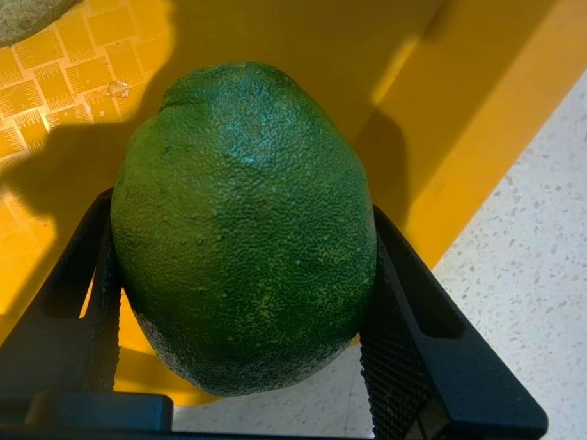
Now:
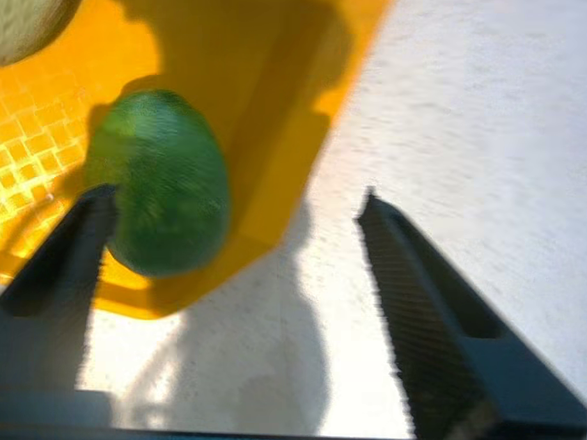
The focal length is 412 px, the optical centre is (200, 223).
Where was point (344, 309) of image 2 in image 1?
hidden
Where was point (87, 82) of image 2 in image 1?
[131, 73]
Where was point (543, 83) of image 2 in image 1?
out of view
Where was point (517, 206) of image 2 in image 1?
out of view
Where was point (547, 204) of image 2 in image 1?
out of view
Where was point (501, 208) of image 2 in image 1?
out of view
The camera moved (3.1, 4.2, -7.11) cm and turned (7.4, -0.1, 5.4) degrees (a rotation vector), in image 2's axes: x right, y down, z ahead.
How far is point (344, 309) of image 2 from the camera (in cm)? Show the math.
Match in image 1: hidden, so can't triangulate
Estimated depth ≈ 28.4 cm
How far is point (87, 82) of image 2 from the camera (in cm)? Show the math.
Match in image 1: (131, 73)
Lens distortion: small
Corrected for the turn = (131, 73) rotated by (-7.4, 0.1, -5.4) degrees = (123, 138)
Parallax in y = 138 − 82 = 56 px
Pixels from centre = 138 − 223 = -85 px
Depth = (focal length × move down − pixels from centre × move ahead) / parallax = (412 × 4.2 − (-85) × (-7.11)) / 56 = (1730.4 − 604.35) / 56 = 1126.05 / 56 = 20.1 cm
